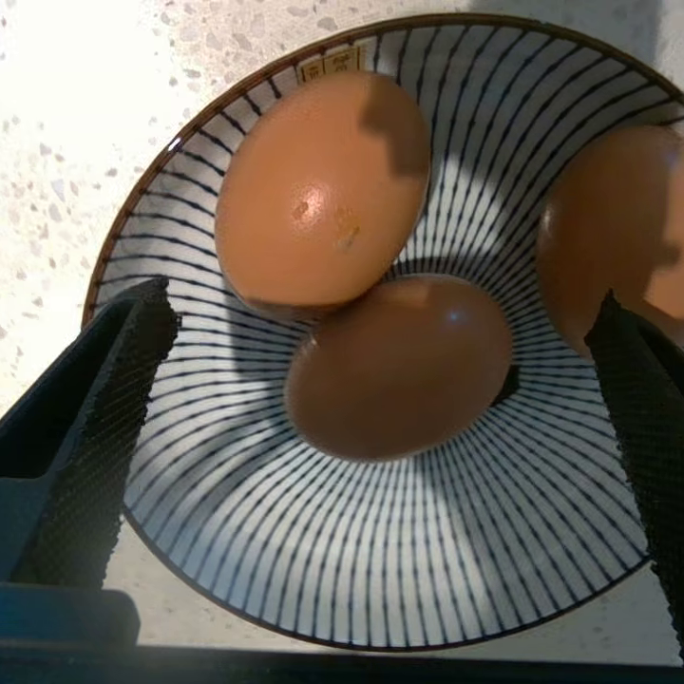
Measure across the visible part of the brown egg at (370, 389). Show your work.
Physical size ≈ 5.6 cm
Edge pixels: (301, 433), (498, 308)
Size in the image = √((498 − 301)² + (433 − 308)²) = 233 px
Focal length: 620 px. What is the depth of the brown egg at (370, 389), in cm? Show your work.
Depth = focal length × physical size / size in the image = 620 × 5.6 / 233 = 14.9 cm
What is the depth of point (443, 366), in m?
0.141
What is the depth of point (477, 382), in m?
0.146
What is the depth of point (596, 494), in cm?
19.9
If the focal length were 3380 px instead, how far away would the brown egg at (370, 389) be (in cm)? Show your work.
Depth = focal length × physical size / size in the image = 3380 × 5.6 / 233 = 81.2 cm
